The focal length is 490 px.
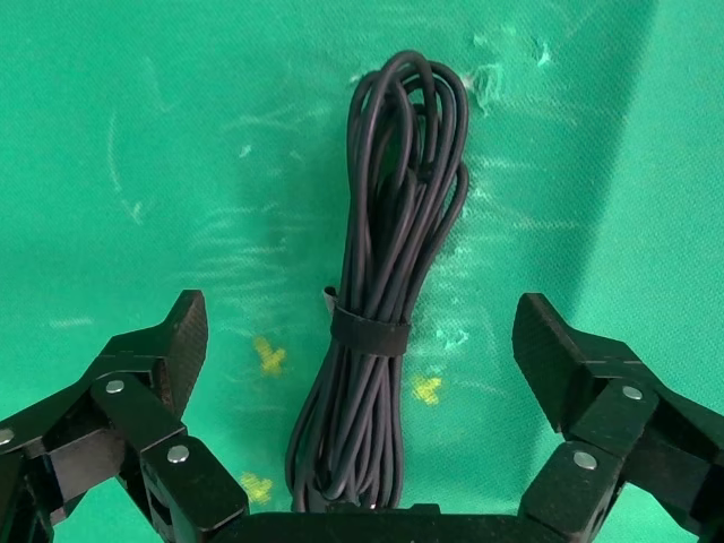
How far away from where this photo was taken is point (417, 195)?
0.164 m

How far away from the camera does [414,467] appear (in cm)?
20.6

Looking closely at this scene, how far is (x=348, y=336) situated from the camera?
169 mm

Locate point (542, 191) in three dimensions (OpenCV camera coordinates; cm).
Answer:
(6.5, -2.9, 18.4)

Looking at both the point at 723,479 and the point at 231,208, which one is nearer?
the point at 723,479

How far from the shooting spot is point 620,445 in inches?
3.56

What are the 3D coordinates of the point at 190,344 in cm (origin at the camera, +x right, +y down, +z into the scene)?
(-4.9, 2.1, 13.8)

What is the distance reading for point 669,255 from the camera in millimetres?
187

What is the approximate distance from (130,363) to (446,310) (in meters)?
0.119

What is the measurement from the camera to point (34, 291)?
7.71 inches

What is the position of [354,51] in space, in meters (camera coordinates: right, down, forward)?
(-0.003, -0.079, 0.176)

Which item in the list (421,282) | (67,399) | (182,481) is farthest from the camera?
(421,282)

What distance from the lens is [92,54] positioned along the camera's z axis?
0.585 feet

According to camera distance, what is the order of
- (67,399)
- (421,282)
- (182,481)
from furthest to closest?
(421,282)
(67,399)
(182,481)

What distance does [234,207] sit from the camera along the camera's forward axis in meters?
0.188

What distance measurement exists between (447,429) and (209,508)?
0.144 m

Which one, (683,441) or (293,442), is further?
(293,442)

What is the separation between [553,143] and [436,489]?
0.476ft

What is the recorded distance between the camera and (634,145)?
18.0 cm

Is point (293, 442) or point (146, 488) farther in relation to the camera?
point (293, 442)

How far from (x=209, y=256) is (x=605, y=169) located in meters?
0.151

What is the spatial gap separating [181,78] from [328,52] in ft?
0.182
